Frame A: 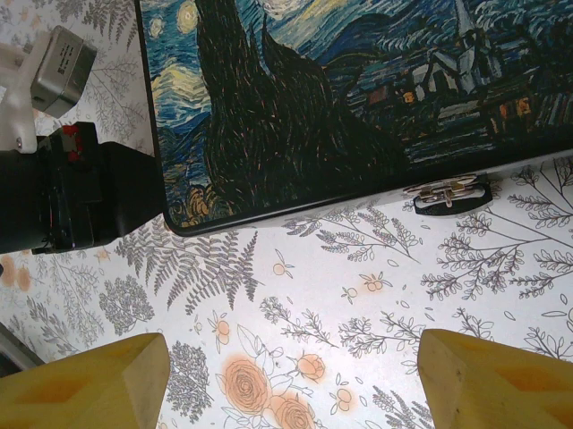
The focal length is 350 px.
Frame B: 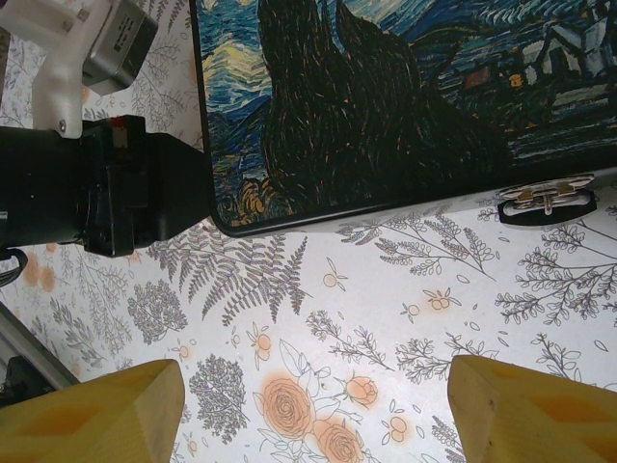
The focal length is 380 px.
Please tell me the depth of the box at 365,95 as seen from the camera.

roughly 12.3 centimetres

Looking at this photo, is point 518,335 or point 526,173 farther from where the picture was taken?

point 518,335

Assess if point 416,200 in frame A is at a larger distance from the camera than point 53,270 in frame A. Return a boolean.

false

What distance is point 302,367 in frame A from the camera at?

roughly 22.7 centimetres

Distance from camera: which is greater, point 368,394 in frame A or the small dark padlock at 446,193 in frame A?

point 368,394 in frame A

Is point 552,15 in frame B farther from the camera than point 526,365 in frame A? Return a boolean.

true

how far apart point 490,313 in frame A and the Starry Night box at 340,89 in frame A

roughly 13.6 centimetres

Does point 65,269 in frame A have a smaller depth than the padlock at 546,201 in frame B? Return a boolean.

false

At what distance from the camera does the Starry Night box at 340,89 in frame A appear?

roughly 12.3 centimetres

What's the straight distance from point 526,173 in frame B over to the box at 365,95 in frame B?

roughly 5.4 centimetres

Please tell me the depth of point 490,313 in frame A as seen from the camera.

roughly 17.5 centimetres

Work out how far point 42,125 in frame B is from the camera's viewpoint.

roughly 18.9 centimetres

